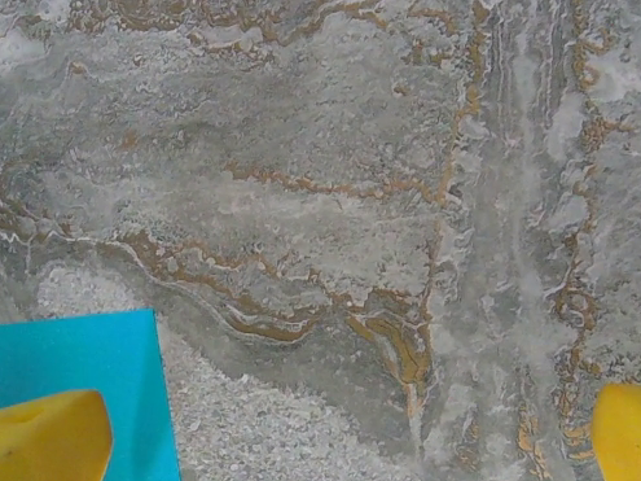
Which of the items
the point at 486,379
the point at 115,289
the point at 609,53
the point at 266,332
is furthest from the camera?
the point at 115,289

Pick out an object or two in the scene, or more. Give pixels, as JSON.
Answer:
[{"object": "paper", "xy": [60, 363]}]

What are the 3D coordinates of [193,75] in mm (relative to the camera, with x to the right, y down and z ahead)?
(-44, -57, 176)

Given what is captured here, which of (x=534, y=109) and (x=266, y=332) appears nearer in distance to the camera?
(x=534, y=109)

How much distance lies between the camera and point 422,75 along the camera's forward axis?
14.2 centimetres

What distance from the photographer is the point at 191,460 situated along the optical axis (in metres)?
0.19

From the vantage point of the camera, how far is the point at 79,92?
199 mm

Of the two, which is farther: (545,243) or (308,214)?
(308,214)

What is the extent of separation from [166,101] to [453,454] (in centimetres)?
15.0

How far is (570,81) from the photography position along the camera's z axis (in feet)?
0.41

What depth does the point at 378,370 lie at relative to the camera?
156 millimetres

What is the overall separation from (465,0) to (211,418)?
0.16 metres

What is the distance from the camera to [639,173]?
0.12 m

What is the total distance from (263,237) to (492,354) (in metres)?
0.08

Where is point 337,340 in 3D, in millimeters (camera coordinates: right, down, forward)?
(5, 31, 161)

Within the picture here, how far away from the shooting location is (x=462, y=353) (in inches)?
5.69

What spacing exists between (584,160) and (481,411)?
7.5 centimetres

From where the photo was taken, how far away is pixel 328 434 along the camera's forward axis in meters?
0.17
